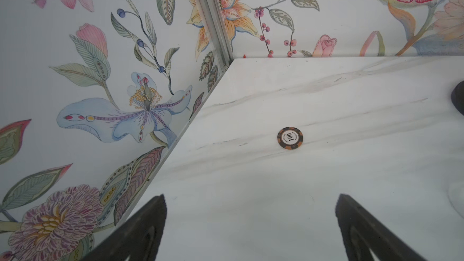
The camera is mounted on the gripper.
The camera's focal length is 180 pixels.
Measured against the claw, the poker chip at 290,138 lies right.
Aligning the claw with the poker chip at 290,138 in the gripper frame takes 6.1 centimetres right and 8.3 centimetres down.
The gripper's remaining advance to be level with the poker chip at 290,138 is 16.8 centimetres.
